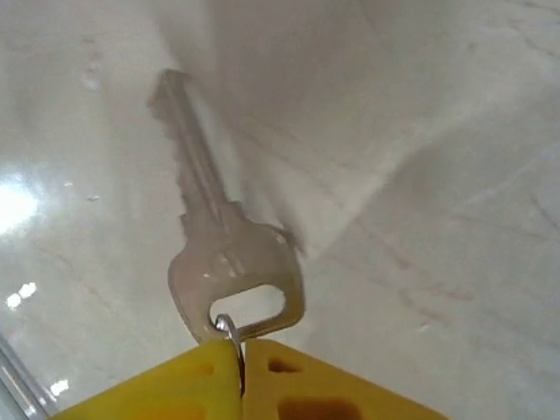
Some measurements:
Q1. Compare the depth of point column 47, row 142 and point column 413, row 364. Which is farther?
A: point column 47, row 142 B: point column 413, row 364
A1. A

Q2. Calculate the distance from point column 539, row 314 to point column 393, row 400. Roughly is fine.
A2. 2 cm

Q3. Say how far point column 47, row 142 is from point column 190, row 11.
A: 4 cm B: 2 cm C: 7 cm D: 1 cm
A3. C

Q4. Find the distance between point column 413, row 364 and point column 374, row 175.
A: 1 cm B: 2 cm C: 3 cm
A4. C

